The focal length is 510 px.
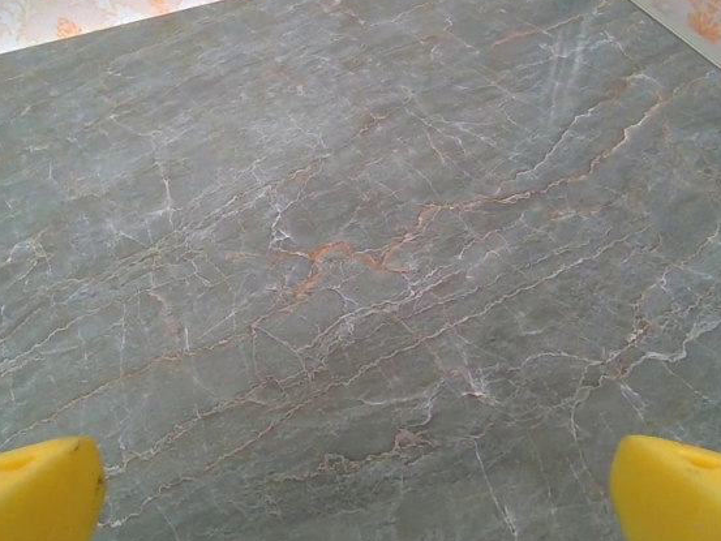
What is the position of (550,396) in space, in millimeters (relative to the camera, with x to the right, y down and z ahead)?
(59, 39, 159)

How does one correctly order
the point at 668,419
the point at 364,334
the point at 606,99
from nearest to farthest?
the point at 668,419 < the point at 364,334 < the point at 606,99

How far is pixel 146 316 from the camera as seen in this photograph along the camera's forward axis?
0.651 ft

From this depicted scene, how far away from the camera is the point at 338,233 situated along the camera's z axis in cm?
21.3

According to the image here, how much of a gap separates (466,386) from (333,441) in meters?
0.05

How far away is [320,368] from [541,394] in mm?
73

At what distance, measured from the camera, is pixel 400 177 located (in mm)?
229

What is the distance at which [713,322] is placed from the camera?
0.551 ft

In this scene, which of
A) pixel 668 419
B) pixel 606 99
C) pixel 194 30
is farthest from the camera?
pixel 194 30

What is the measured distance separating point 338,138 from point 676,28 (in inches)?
7.72

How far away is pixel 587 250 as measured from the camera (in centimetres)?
19.2

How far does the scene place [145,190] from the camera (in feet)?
0.80

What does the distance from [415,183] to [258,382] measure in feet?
0.36

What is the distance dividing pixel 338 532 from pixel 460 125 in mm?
185

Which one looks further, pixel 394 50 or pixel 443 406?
pixel 394 50

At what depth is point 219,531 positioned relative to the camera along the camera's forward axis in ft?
0.48

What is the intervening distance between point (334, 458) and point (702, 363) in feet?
0.39

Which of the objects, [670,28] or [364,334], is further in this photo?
[670,28]

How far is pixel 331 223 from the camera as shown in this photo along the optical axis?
8.54 inches

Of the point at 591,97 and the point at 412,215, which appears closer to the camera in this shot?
the point at 412,215

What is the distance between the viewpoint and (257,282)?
20.2cm

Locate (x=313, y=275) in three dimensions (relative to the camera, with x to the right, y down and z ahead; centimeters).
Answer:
(-1.8, 0.2, 20.0)

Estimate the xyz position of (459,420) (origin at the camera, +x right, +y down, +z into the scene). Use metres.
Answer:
(0.031, 0.047, 0.158)
